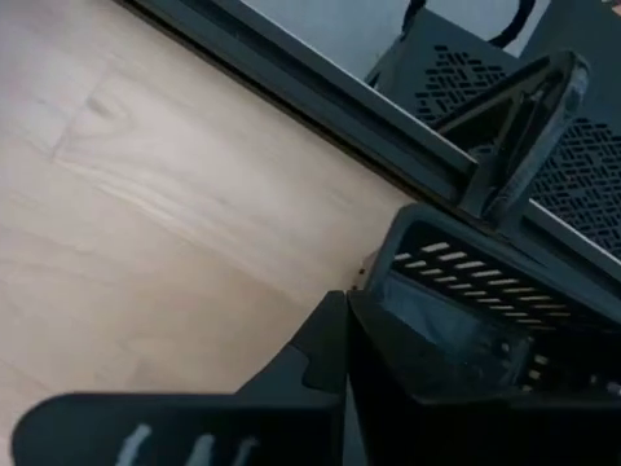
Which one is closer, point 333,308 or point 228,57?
point 333,308

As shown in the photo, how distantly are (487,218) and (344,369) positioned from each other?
0.334ft

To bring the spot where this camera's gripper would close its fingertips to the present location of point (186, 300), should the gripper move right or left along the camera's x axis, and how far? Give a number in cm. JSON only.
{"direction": "left", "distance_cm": 5.5}

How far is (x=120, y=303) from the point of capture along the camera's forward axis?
15.3cm

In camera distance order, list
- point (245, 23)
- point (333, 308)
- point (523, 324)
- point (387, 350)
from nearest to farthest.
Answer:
1. point (387, 350)
2. point (333, 308)
3. point (245, 23)
4. point (523, 324)

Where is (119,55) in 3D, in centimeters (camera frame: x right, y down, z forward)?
(-7.2, -6.7, 15.6)

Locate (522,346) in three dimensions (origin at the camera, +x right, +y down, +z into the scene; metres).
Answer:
(0.090, 0.048, 0.178)

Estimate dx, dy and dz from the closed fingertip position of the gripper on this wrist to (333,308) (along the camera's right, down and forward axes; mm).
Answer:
(-4, -2, -16)

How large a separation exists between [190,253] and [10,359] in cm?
7.3

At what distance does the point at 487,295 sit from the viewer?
0.157m

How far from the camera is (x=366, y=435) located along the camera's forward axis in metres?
0.083

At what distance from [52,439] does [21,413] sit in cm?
14.5

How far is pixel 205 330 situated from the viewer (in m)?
0.159

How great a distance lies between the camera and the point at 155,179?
0.157 meters

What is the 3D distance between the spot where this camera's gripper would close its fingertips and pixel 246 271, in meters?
0.063

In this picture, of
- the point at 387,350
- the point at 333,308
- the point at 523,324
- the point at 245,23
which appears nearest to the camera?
the point at 387,350

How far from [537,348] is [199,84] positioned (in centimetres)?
17.6

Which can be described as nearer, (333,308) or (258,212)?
(333,308)

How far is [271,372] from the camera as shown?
2.53 inches

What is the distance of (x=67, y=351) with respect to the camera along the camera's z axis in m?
0.149

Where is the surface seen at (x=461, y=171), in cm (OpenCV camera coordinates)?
(5.6, -2.3, 15.8)

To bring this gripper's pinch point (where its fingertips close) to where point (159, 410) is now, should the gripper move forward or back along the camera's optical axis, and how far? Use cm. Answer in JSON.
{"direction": "back", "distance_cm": 7.5}

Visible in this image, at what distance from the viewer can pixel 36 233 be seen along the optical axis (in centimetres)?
14.9

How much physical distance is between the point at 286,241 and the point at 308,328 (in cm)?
8.7

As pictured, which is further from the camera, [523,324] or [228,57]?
[523,324]

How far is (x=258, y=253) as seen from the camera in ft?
0.536
